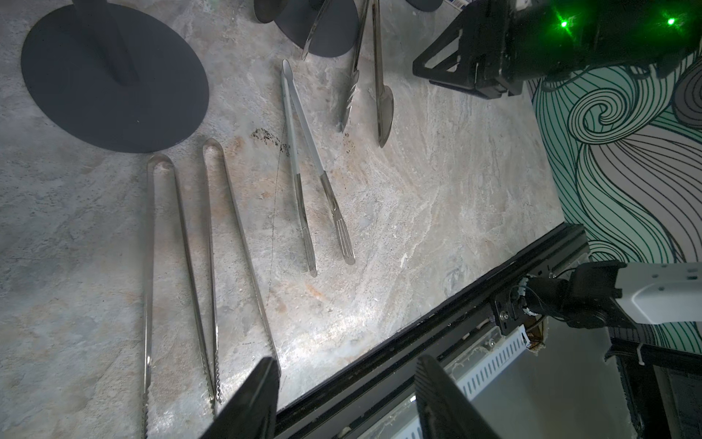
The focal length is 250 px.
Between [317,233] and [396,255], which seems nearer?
[317,233]

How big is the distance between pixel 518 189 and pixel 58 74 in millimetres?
700

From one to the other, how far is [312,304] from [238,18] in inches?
13.41

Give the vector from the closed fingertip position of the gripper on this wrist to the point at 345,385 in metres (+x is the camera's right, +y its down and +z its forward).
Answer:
(-0.001, 0.138, 0.212)

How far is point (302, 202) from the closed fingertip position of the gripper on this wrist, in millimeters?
213

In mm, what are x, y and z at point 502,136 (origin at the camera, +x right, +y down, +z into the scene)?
(331, -173, 521)

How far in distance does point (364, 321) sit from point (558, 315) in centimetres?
33.9

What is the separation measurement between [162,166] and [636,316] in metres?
0.60

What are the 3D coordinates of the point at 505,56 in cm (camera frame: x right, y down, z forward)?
(14.8, -14.6, 22.9)

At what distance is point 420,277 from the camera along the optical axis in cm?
37.9

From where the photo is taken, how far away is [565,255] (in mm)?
565

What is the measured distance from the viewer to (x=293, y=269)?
11.63 inches

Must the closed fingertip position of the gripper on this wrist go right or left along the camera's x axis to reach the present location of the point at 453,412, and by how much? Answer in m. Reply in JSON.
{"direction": "right", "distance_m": 0.028}

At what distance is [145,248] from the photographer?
23.5cm

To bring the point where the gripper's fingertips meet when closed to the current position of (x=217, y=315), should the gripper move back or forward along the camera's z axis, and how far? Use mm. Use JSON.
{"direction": "forward", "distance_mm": 159}

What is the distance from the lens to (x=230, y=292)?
0.26 m

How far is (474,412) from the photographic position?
6.6cm

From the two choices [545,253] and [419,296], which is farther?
[545,253]

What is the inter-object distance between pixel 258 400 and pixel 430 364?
5.6 centimetres

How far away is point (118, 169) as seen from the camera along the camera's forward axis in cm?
23.4

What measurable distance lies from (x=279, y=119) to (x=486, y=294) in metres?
0.43

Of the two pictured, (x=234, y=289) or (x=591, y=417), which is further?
(x=591, y=417)

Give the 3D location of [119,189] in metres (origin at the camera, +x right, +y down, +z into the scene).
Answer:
(-0.215, -0.031, 0.232)

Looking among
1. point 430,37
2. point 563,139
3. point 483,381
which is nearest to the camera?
point 483,381

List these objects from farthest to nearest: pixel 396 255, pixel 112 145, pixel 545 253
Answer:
pixel 545 253 → pixel 396 255 → pixel 112 145

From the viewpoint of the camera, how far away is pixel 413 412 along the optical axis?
13.43 inches

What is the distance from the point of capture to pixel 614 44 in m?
0.19
